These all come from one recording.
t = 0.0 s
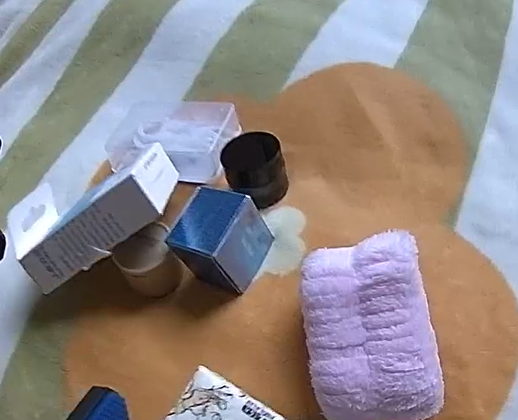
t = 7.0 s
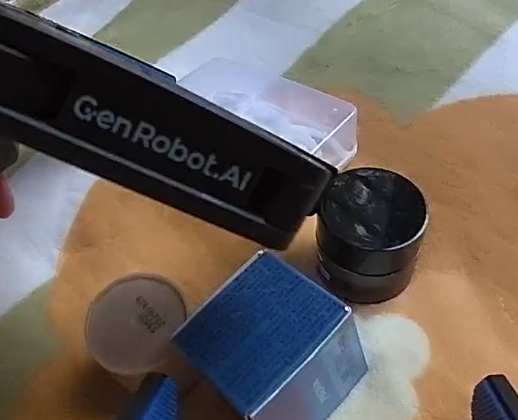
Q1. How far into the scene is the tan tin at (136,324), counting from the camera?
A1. approximately 131 millimetres

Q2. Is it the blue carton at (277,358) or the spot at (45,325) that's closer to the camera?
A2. the blue carton at (277,358)

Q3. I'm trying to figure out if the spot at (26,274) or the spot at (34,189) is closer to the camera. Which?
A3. the spot at (26,274)

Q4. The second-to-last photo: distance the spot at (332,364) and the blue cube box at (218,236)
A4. approximately 79 millimetres

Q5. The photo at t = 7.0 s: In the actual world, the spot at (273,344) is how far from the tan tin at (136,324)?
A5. approximately 45 millimetres

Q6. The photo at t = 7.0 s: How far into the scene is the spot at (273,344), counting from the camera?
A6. approximately 109 millimetres

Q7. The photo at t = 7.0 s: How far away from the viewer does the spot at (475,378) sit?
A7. approximately 122 millimetres

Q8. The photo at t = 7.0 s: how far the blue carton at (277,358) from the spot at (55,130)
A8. approximately 71 millimetres

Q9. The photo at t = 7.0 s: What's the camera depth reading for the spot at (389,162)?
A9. approximately 178 millimetres

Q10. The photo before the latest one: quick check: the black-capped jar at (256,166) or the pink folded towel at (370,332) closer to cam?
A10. the pink folded towel

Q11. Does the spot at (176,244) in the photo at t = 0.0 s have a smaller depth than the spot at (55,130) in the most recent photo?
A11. no

